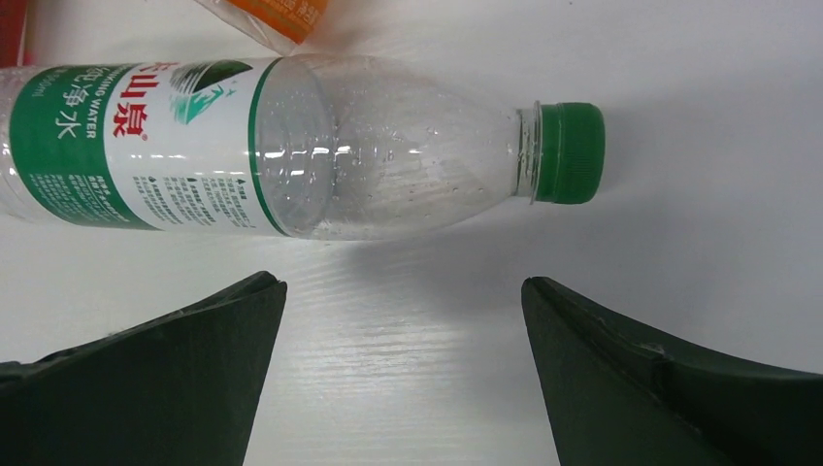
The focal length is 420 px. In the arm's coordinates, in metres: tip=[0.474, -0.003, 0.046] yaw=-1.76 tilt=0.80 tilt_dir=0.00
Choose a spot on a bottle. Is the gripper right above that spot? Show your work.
Bottle: at (301, 146)
Spot straight below the gripper: (416, 266)
Offset right in the picture ~ -0.026 m
Offset up in the picture ~ 0.046 m
Picture right, in the arm's axes = (cos(yaw), sin(yaw)) = (cos(-1.76), sin(-1.76)) = (-0.188, -0.982)
Picture up, in the arm's axes = (-sin(yaw), cos(yaw)) = (0.982, -0.188)
Move = offset right * picture right + offset up * picture up = -0.026 * (-0.188, -0.982) + 0.046 * (0.982, -0.188) = (0.050, 0.017) m
Goal = tip + move = (0.474, -0.003) + (0.050, 0.017) = (0.524, 0.014) m
Distance to move = sqrt(0.050**2 + 0.017**2) = 0.053 m
Lined up (within 0.02 m)? 0.053 >= 0.02, so no
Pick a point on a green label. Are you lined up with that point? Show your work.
Green label: at (58, 114)
Spot straight below the gripper: (416, 266)
Offset right in the picture ~ -0.105 m
Offset up in the picture ~ 0.056 m
Picture right, in the arm's axes = (cos(yaw), sin(yaw)) = (cos(-1.76), sin(-1.76)) = (-0.188, -0.982)
Picture up, in the arm's axes = (-sin(yaw), cos(yaw)) = (0.982, -0.188)
Move = offset right * picture right + offset up * picture up = -0.105 * (-0.188, -0.982) + 0.056 * (0.982, -0.188) = (0.075, 0.093) m
Goal = tip + move = (0.474, -0.003) + (0.075, 0.093) = (0.549, 0.090) m
Distance to move = sqrt(0.075**2 + 0.093**2) = 0.119 m
Lined up (within 0.02 m)? 0.119 >= 0.02, so no
